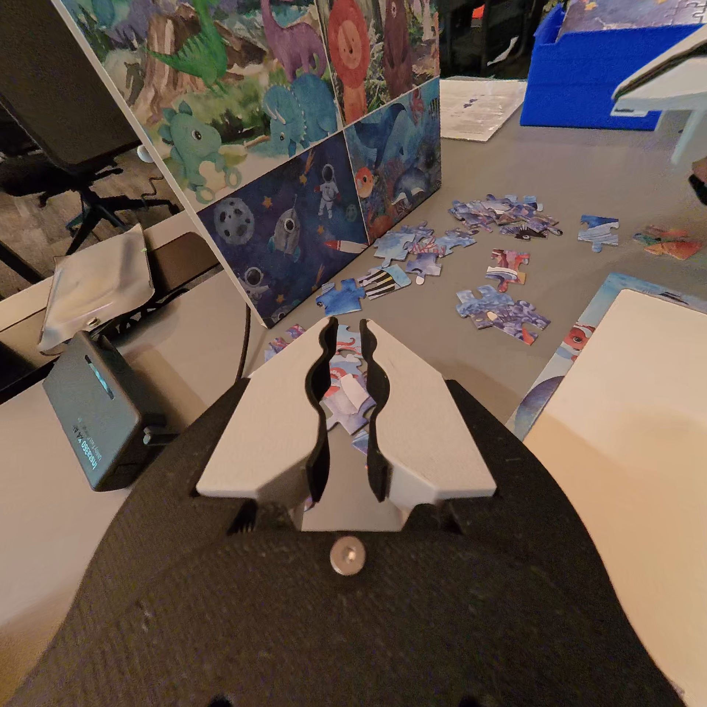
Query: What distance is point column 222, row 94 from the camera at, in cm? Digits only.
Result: 18.5
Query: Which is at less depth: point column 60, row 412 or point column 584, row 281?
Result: point column 60, row 412
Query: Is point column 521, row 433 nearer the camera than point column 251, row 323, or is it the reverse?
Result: point column 521, row 433
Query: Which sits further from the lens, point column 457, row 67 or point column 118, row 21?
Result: point column 457, row 67
